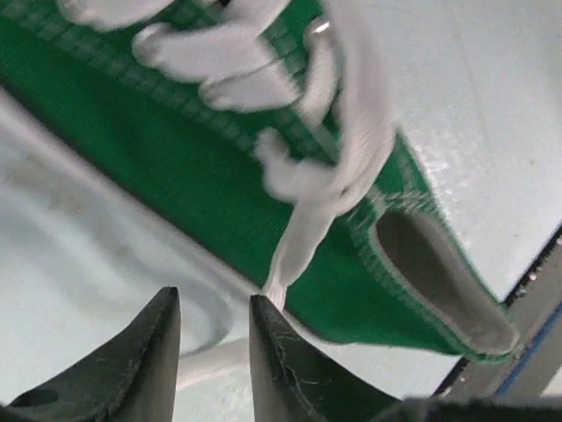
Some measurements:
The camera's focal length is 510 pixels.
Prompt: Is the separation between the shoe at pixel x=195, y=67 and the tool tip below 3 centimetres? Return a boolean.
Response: false

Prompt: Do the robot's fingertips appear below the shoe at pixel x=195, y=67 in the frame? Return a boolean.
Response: true

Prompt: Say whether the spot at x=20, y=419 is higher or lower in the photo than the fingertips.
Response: lower

